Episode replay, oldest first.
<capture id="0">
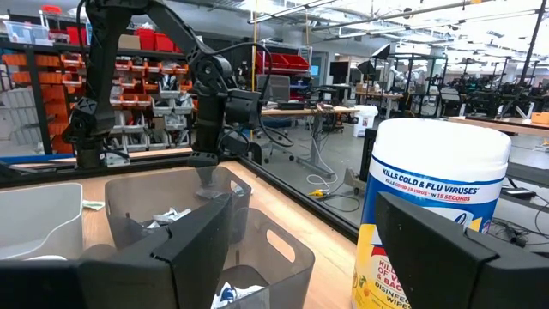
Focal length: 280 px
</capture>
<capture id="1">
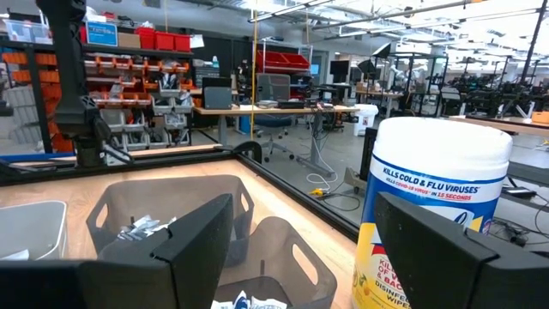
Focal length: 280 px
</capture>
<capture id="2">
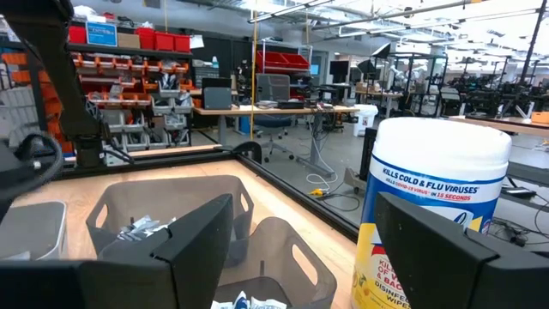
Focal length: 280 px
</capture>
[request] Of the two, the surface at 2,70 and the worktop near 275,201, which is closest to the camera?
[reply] the worktop near 275,201
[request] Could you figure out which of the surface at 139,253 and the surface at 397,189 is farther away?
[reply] the surface at 397,189
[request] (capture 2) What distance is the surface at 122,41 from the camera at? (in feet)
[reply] 6.5 feet
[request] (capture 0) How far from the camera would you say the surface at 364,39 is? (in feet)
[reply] 16.9 feet
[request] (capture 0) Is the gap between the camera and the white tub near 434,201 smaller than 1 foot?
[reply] yes
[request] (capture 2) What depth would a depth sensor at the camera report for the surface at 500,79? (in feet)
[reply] 14.2 feet
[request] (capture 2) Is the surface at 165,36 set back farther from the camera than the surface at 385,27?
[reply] no
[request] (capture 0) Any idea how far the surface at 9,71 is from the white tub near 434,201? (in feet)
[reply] 9.8 feet
